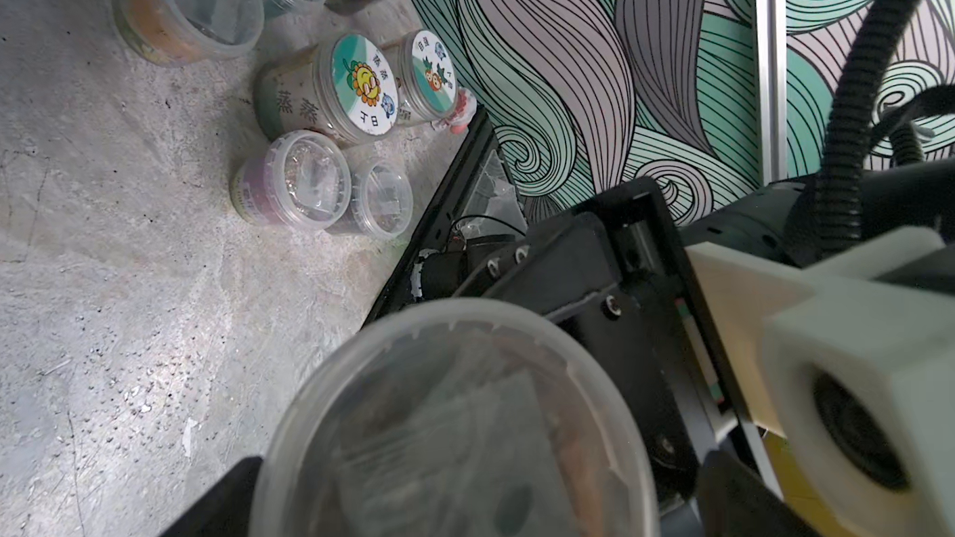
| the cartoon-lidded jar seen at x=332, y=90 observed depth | 335 millimeters. |
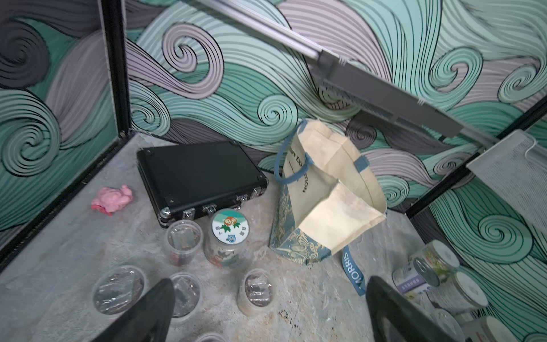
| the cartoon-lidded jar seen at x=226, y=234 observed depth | 365 millimeters. |
